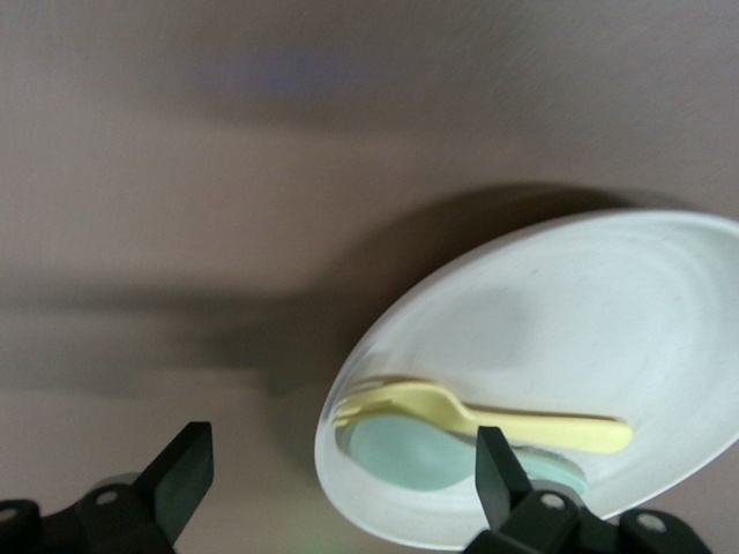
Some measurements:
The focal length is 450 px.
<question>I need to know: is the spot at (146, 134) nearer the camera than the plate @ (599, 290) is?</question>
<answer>yes</answer>
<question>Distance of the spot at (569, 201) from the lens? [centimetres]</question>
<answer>I'd estimate 15.5 centimetres.</answer>
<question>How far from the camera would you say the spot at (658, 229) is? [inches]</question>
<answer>6.1 inches or so.</answer>
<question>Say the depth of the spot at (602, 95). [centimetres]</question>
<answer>13.4 centimetres, roughly.</answer>
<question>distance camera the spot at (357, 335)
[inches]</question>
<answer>Its depth is about 7.0 inches.</answer>
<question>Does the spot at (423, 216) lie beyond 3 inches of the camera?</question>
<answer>yes</answer>
